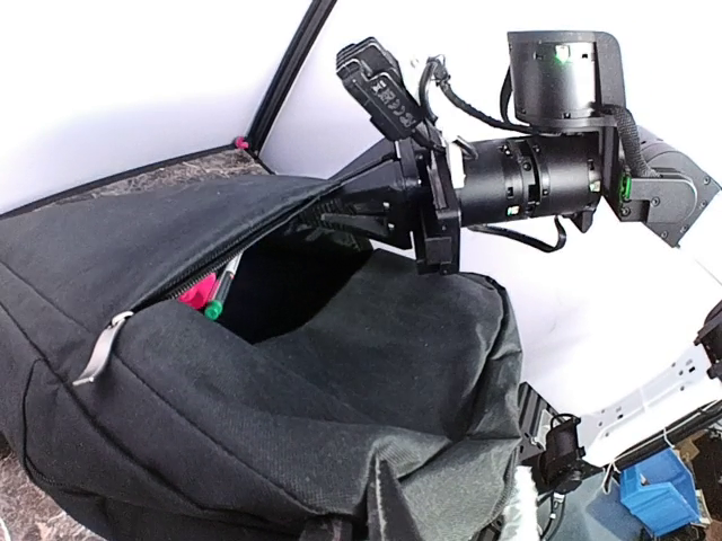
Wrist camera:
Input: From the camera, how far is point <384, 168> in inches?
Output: 9.0 inches
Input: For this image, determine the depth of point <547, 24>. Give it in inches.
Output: 16.9 inches
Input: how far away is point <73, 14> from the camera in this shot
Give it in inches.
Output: 11.0 inches
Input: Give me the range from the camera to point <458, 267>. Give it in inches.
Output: 9.1 inches
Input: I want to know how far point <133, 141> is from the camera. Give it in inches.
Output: 20.0 inches
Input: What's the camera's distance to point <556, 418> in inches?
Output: 25.3 inches
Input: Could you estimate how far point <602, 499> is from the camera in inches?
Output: 21.7 inches
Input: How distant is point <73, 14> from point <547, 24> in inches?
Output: 24.0 inches
